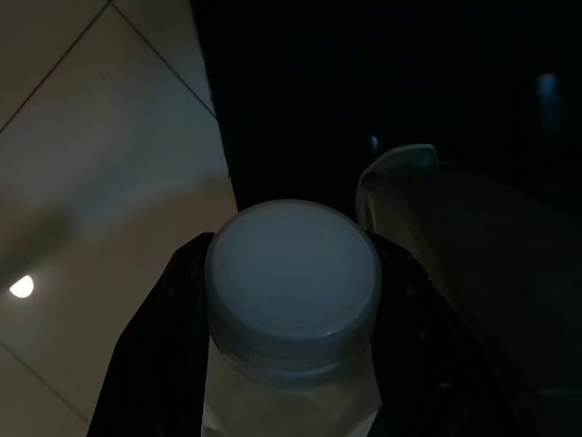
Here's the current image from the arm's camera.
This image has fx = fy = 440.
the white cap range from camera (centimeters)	8.9
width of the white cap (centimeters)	3.5
